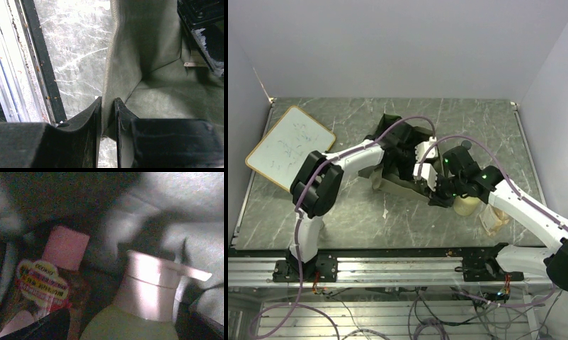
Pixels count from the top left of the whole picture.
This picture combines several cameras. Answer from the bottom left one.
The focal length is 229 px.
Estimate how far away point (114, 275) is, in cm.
20.3
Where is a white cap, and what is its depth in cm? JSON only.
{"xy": [146, 288], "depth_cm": 16.3}
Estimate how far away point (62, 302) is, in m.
0.17
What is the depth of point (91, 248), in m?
0.20
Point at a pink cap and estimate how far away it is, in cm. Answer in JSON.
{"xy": [66, 248], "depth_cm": 17.7}
